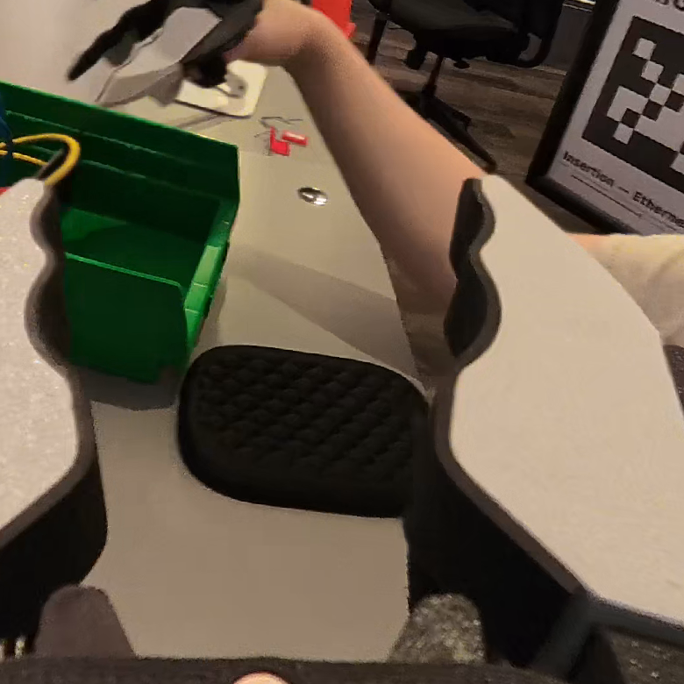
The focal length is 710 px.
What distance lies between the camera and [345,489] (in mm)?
465

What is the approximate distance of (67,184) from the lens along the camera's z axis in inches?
23.22

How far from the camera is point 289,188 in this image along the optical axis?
76.7cm

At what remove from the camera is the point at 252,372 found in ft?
1.683

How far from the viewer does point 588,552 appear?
72mm

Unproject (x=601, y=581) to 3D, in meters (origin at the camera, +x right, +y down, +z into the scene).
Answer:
(0.022, 0.020, 0.070)

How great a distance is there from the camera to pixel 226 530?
43.6cm

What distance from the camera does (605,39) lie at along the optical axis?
0.804 m

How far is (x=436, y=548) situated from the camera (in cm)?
7.9

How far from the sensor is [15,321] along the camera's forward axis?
87mm
